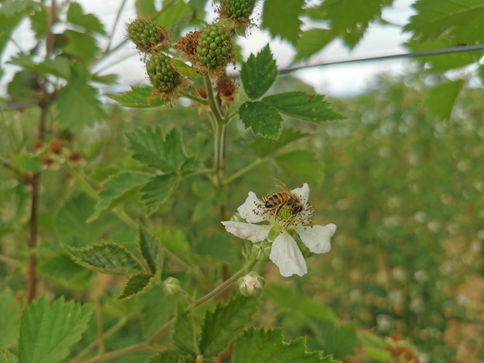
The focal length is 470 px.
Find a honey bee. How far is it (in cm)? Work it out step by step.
Position in the image: (284, 199)
Endpoints: (271, 195), (302, 206)
Span in the image = sqrt((302 - 271)**2 + (206 - 195)**2) = 33 px
Real span ~ 1.2 cm
Distance from the camera = focal length * real span / span in the image = 470 * 1.2 / 33 = 17.1 cm
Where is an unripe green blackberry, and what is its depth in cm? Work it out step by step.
Position in the image: (215, 46)
Endpoints: (212, 67), (217, 25)
Span in the image = sqrt((217 - 212)**2 + (67 - 25)**2) = 42 px
Real span ~ 1.4 cm
Distance from the camera = focal length * real span / span in the image = 470 * 1.4 / 42 = 15.7 cm
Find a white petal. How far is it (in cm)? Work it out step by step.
Position in the image: (248, 230)
Endpoints: (222, 224), (268, 234)
Span in the image = sqrt((268 - 222)**2 + (234 - 224)**2) = 47 px
Real span ~ 1.7 cm
Distance from the camera = focal length * real span / span in the image = 470 * 1.7 / 47 = 17.0 cm
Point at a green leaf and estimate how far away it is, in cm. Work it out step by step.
Position in the image: (304, 106)
Endpoints: (264, 97), (345, 117)
Span in the image = sqrt((345 - 264)**2 + (117 - 97)**2) = 83 px
Real span ~ 3.1 cm
Distance from the camera = focal length * real span / span in the image = 470 * 3.1 / 83 = 17.6 cm
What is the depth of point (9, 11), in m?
0.225
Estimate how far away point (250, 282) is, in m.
0.157
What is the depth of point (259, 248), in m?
0.160
